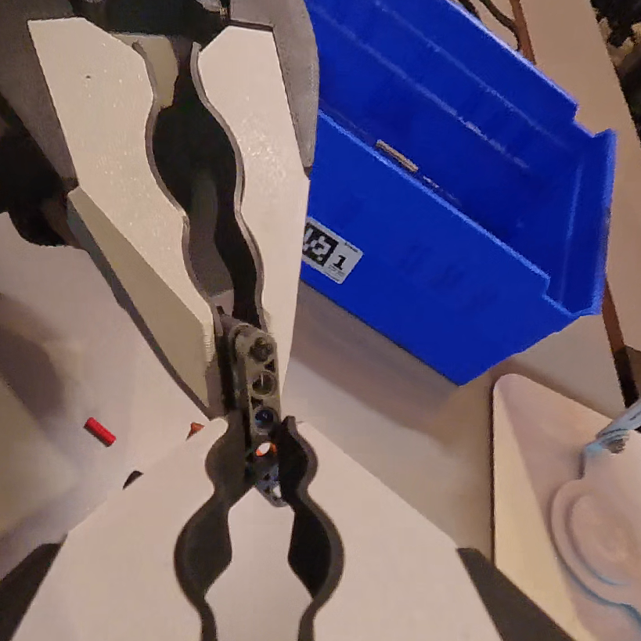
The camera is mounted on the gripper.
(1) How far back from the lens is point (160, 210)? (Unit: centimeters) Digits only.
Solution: 15.9
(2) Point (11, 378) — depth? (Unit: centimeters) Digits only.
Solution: 28.8
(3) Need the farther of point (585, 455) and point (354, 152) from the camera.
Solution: point (585, 455)
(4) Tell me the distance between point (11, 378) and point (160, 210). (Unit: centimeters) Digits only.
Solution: 17.6
